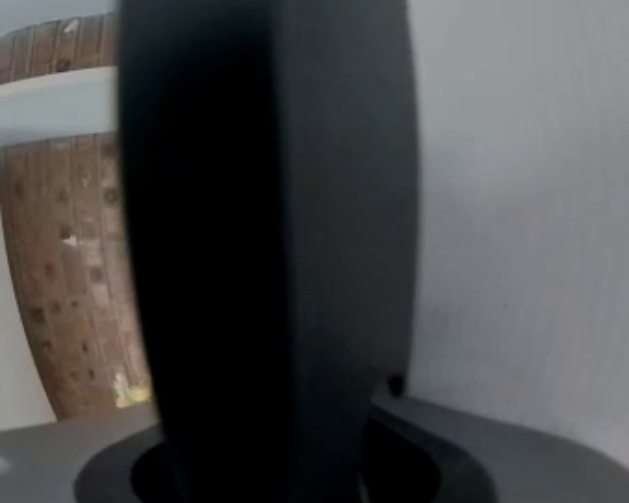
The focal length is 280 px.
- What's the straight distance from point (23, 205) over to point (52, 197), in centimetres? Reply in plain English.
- approx 8.0 centimeters
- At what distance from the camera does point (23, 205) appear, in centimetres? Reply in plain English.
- That's 42.2 centimeters.
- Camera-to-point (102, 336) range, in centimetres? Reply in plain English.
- The camera is 53.1 centimeters from point (102, 336).
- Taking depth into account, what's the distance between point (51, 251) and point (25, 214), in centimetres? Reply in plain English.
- About 10.5 centimeters, straight-line.
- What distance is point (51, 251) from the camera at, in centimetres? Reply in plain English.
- Roughly 46.2 centimeters.
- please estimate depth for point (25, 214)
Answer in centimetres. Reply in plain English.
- Its depth is about 42.7 centimeters.
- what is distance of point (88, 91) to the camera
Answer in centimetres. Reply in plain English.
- Depth: 24.2 centimeters.
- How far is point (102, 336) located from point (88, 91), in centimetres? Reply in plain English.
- I'd say 53.6 centimeters.
